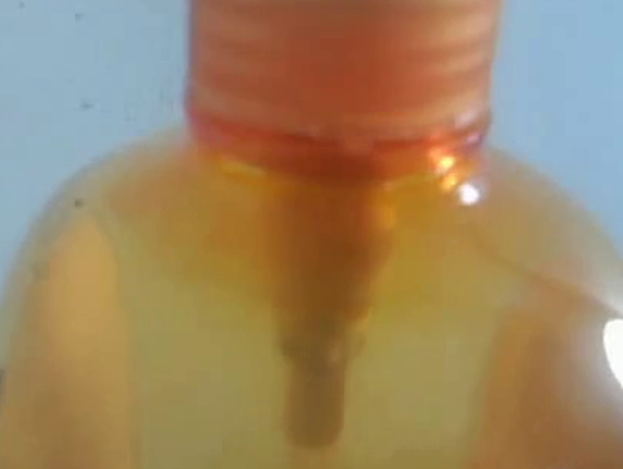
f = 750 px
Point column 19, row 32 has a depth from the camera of 14.4 inches.
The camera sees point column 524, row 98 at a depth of 18.4 inches.
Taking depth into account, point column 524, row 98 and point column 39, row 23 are 11.2 inches apart.
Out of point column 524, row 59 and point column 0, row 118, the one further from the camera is point column 524, row 59.
